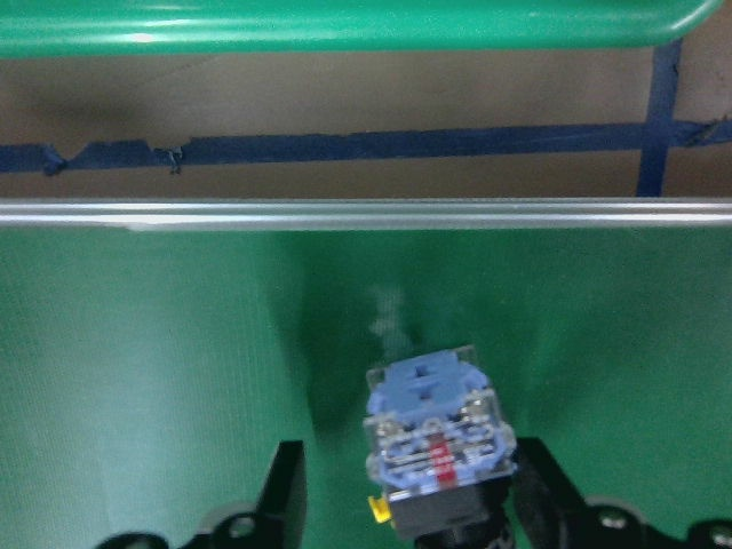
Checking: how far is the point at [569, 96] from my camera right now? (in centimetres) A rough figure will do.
19 cm
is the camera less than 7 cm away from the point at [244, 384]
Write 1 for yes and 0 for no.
0
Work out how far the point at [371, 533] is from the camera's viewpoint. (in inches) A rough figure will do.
7 in
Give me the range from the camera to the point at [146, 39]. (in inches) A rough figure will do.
6 in
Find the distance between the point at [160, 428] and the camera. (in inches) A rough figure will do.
6 in
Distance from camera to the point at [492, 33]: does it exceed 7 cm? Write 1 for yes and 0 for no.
1
